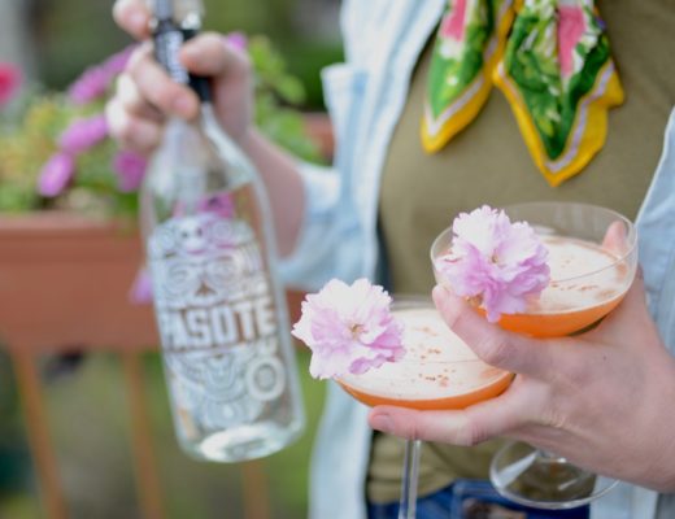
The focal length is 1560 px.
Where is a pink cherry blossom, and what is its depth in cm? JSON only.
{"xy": [348, 328], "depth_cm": 69.1}
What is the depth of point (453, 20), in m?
0.92
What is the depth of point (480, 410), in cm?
72.3
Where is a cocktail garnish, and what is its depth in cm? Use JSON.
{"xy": [495, 262], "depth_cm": 68.6}
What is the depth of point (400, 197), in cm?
95.4
